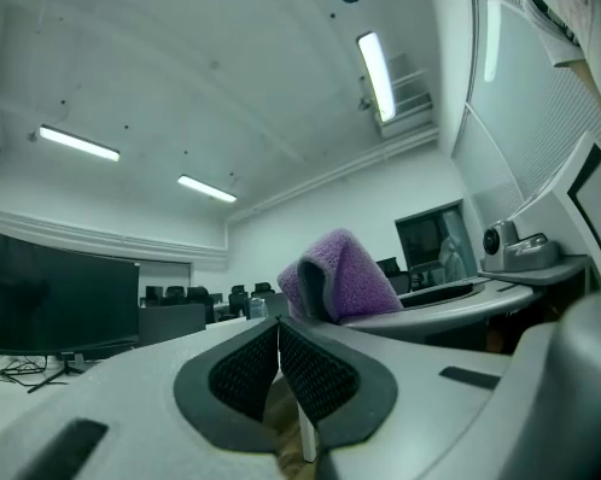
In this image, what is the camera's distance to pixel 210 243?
4.055 m

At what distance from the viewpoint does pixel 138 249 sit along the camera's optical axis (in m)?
2.790

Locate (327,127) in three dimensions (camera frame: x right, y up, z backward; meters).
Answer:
(0.521, 1.956, -2.873)

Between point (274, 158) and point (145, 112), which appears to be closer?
point (145, 112)

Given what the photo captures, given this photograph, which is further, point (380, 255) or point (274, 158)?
point (274, 158)

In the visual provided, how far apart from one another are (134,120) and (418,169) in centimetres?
458.2

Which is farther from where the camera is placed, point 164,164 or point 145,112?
point 164,164

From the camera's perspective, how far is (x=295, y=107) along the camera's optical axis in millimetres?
2396

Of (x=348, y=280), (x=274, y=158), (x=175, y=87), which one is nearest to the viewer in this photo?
(x=348, y=280)

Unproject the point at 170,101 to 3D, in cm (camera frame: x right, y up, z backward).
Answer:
(-171.0, 188.5, -169.9)

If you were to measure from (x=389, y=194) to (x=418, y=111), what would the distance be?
1422 millimetres

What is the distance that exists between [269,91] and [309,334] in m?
2.898

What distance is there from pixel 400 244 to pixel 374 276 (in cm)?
316.6

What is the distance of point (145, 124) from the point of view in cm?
183.2

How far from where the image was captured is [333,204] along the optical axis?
134.06 inches

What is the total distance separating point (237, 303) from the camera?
11.305 feet

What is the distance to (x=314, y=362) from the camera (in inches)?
3.04

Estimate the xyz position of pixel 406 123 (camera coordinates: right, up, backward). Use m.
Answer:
(1.726, 1.789, -2.420)

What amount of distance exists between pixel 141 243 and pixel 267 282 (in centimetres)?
256.7

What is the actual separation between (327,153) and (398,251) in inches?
89.86

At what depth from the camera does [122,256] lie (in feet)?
8.754

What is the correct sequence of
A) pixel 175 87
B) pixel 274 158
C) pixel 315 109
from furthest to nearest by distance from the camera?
pixel 274 158 > pixel 315 109 > pixel 175 87

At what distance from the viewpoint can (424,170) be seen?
2.737m
